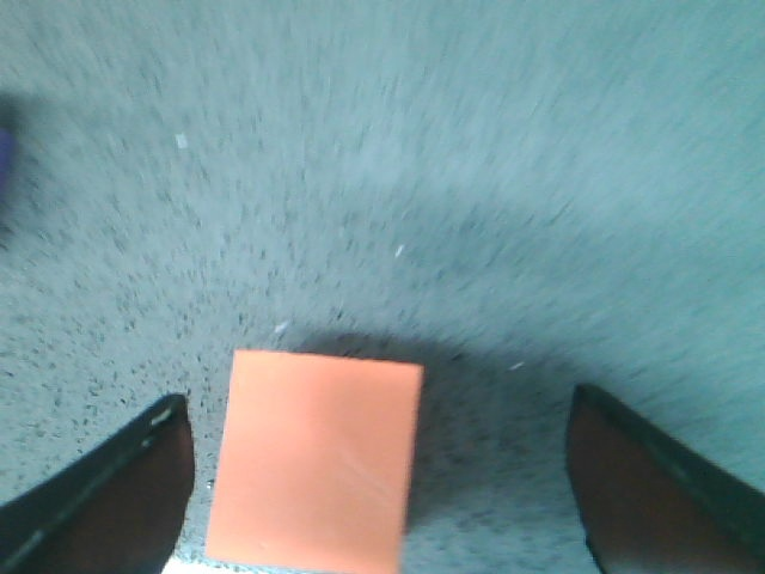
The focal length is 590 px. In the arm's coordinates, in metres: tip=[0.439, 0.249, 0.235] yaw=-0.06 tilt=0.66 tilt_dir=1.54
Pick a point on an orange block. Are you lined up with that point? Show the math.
Orange block: pixel (317, 459)
Going straight down, the gripper lands at: (398, 441)
Offset right in the image ≈ -0.025 m
Offset up in the image ≈ -0.004 m
Image right, in the arm's axes = (cos(yaw), sin(yaw)) = (cos(-0.06), sin(-0.06)) = (0.998, -0.060)
Image up, in the arm's axes = (-sin(yaw), cos(yaw)) = (0.060, 0.998)
Move = offset right · image right + offset up · image up = -0.025 · (0.998, -0.060) + (-0.004) · (0.060, 0.998) = (-0.025, -0.002) m
Goal = tip + move = (0.439, 0.249) + (-0.025, -0.002) = (0.414, 0.247) m
Length of the move = √((-0.025)² + (-0.002)²) = 0.025 m
Lined up (within 0.02 m)? 0.025 ≥ 0.02, so no
